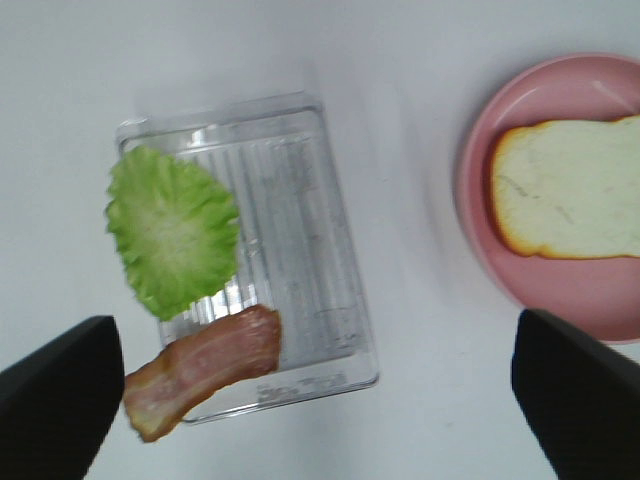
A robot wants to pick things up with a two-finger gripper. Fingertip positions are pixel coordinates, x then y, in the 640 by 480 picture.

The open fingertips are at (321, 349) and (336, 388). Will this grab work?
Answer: No

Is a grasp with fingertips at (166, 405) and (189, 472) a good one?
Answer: No

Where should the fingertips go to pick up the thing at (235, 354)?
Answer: [[254, 372], [267, 413]]

